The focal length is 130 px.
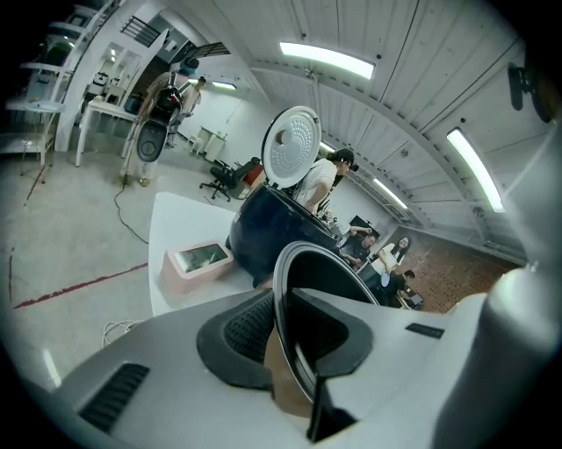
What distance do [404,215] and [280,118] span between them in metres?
5.421

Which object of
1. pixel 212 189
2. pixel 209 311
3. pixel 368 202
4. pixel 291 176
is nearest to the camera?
pixel 209 311

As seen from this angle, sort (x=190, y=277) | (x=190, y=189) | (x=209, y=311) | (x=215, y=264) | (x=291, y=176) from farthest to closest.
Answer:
1. (x=190, y=189)
2. (x=291, y=176)
3. (x=215, y=264)
4. (x=190, y=277)
5. (x=209, y=311)

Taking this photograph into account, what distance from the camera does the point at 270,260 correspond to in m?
0.270

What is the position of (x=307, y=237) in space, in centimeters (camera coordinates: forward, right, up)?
(25.8, 5.1, -2.6)

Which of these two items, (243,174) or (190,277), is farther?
(243,174)

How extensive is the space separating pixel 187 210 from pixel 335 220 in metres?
4.973

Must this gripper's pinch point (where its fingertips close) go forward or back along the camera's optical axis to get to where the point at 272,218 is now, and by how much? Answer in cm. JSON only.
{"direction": "forward", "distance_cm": 15.0}

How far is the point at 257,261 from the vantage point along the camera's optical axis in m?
0.280

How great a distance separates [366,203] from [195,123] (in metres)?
6.647

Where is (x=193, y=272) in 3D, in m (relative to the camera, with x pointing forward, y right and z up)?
(0.191, -0.147, -0.080)

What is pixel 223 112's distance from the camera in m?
3.167

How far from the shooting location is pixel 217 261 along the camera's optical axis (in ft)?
0.799

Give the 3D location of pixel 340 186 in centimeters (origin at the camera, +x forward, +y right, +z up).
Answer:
(456.6, 215.7, 140.3)

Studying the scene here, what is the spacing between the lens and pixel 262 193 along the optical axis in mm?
282

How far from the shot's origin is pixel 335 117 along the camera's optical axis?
240.8 cm

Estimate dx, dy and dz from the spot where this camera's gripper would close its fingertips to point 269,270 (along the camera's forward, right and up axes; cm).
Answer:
(16.7, -3.5, -4.7)

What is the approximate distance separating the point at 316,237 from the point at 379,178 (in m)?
4.106

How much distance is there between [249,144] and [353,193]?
3855 mm

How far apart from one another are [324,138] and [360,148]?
3.481 ft

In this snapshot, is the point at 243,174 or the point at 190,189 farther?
the point at 243,174

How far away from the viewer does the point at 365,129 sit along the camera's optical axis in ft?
6.871

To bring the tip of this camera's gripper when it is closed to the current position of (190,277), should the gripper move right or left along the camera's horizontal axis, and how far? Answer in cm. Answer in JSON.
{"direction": "left", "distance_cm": 15.4}

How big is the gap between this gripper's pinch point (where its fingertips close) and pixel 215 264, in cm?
18.7

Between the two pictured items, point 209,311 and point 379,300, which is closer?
point 209,311

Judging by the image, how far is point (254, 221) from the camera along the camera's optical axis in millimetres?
276

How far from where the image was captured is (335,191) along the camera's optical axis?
4.626 metres
